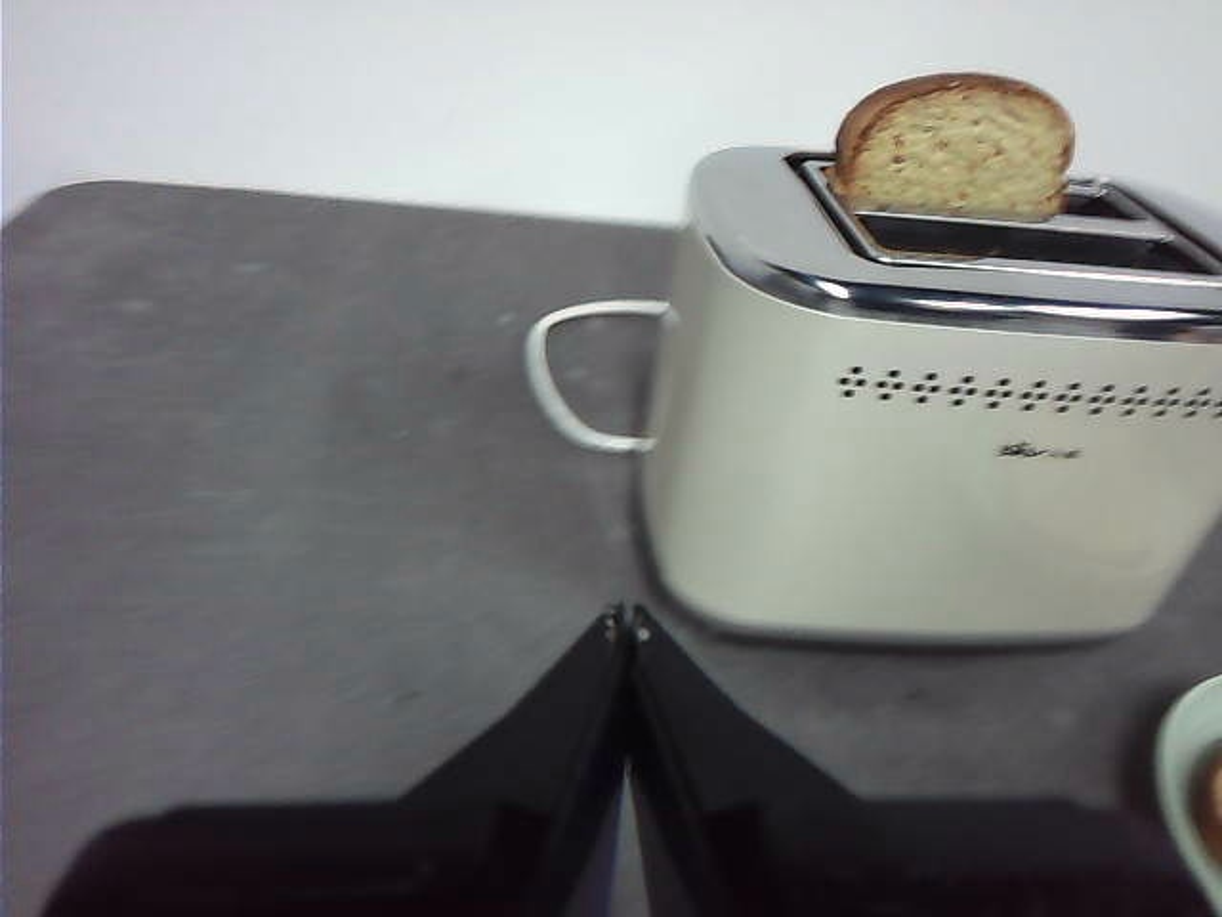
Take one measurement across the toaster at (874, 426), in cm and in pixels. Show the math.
Physical size: about 18.4 cm
Edge pixels: (856, 641), (892, 213)
Apparent size = sqrt((892 - 856)^2 + (641 - 213)^2) = 430 px
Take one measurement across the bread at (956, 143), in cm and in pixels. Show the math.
Physical size: about 10.0 cm
Edge pixels: (837, 136), (1072, 151)
Apparent size = sqrt((1072 - 837)^2 + (151 - 136)^2) = 235 px
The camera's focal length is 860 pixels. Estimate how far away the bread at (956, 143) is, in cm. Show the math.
Distance from the camera = focal length * physical size / apparent size = 860 * 10.0 / 235 = 36.6 cm
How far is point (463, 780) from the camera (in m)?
0.082
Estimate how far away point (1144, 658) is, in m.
0.423
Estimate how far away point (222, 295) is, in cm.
61.3
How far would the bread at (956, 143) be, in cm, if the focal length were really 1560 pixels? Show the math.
Distance from the camera = focal length * physical size / apparent size = 1560 * 10.0 / 235 = 66.4 cm
